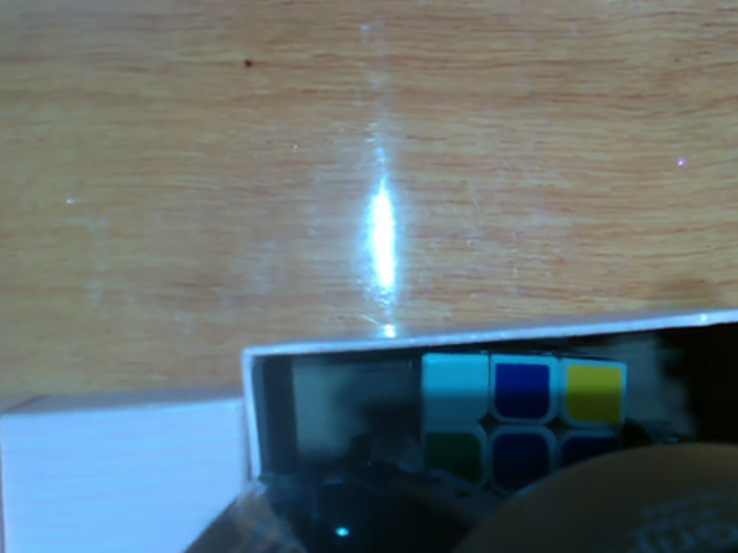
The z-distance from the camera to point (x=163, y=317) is 247mm.
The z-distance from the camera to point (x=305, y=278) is 247mm.
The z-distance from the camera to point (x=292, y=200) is 249mm.
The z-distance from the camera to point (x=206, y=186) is 249mm.
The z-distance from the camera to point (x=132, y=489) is 212mm.
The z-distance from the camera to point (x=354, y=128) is 250mm.
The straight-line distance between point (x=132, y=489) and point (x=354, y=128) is 140mm.
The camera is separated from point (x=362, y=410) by 239mm.
